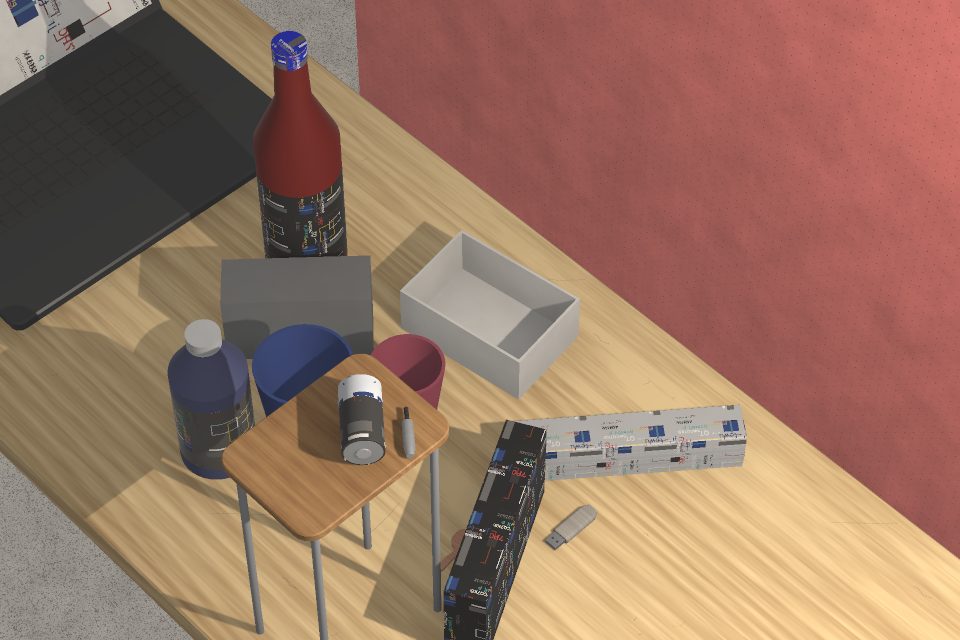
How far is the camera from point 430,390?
2.07m

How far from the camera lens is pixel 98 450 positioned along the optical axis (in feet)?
6.95

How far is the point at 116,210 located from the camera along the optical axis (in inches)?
89.70

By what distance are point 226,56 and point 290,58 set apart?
1.421ft

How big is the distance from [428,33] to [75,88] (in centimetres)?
51.4

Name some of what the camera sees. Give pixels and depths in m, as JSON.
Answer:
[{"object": "box", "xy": [496, 534], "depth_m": 1.953}]

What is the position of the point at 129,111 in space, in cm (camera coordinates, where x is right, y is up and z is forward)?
(-34.3, 20.4, 235.7)

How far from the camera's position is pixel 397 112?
2911mm

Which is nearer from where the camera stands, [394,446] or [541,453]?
[394,446]

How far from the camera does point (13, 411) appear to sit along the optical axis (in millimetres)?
2146

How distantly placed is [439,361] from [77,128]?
0.49 m

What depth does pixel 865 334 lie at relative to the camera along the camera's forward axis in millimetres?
2434

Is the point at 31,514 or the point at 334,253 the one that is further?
the point at 31,514

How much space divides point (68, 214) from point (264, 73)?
0.863 ft

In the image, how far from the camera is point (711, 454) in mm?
2091

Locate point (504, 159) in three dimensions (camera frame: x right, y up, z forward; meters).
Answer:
(0.028, 0.185, 2.781)

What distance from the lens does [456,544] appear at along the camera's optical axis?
6.743 feet

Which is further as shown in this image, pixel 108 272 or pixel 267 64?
pixel 267 64
